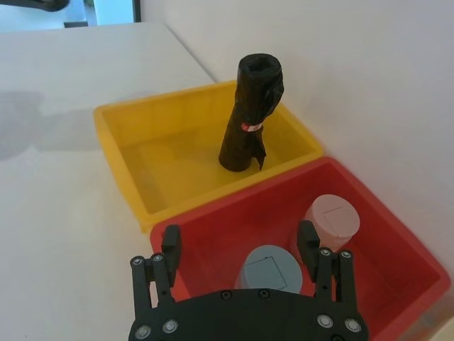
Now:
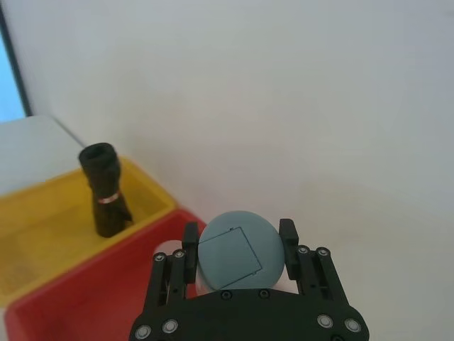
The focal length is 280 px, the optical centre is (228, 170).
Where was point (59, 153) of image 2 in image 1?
[175, 66]
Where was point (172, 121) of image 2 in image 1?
[365, 39]
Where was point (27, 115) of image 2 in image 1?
[137, 20]
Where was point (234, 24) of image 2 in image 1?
out of view
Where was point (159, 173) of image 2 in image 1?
[306, 108]
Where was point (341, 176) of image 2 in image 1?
out of view
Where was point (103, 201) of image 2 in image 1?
[248, 128]
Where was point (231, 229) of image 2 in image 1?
moved
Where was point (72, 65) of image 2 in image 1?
out of view
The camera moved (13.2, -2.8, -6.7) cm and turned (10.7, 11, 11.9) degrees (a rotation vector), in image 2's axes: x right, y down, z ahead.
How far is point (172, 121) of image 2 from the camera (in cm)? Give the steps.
Same point in image 1: (365, 39)
Lens distortion: small
Corrected for the turn = (365, 39) rotated by (-10.7, -11, -11.9) degrees = (276, 87)
Disparity in x = 276 - 172 = 104 px
Pixels from centre = 276 - 228 = 48 px
Depth = (focal length × move right - pixels from centre × move ahead) / disparity = (280 × 13.2 - 48 × (-6.7)) / 104 = (3696 - (-321.6)) / 104 = 4017.6 / 104 = 38.6 cm
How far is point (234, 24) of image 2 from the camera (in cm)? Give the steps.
Same point in image 1: out of view, so can't triangulate
Depth ≈ 25.9 cm
